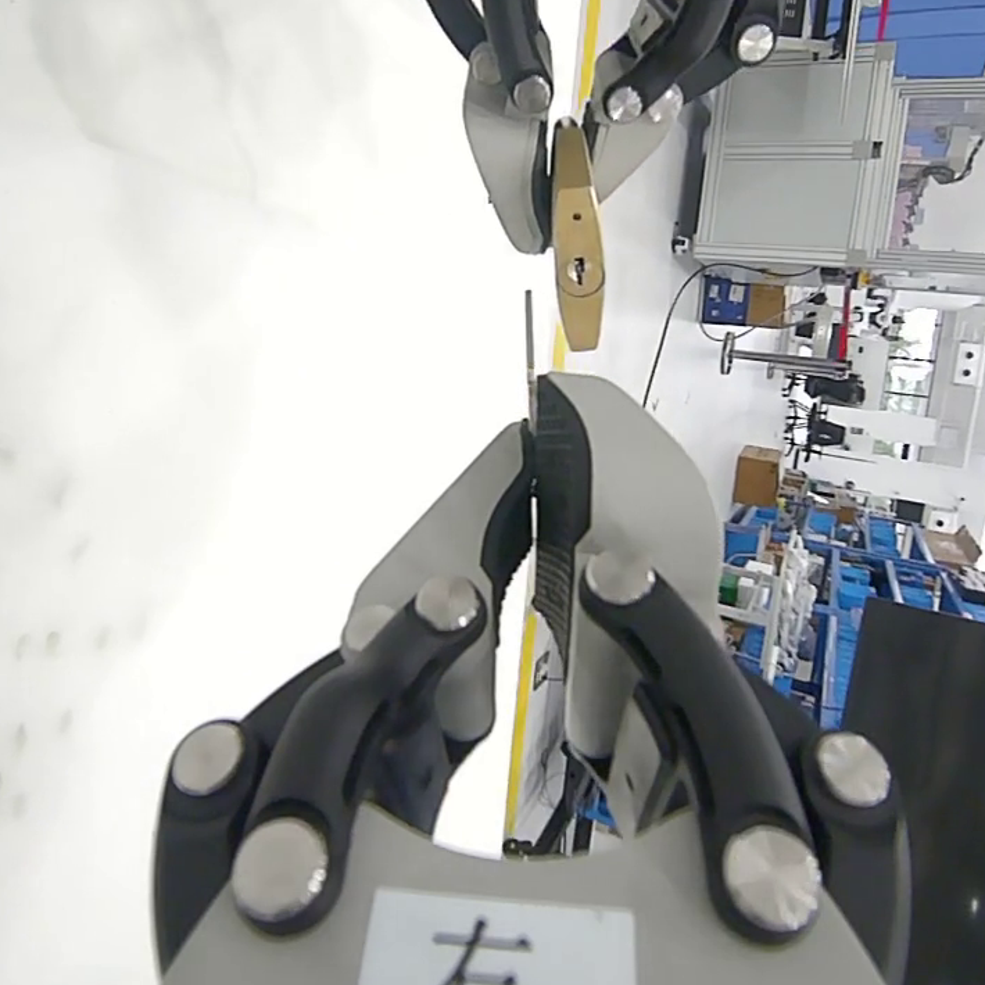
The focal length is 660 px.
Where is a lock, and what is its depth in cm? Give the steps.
Pixel: (577, 254)
Endpoints: (567, 120), (585, 349)
Apparent span = sqrt((585 - 567)^2 + (349 - 120)^2) = 230 px
Physical span: about 5.6 cm
Distance from the camera = focal length * physical span / apparent span = 660 * 5.6 / 230 = 16.1 cm
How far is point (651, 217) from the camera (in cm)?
295.7
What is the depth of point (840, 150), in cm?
292.0
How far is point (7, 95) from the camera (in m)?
0.17
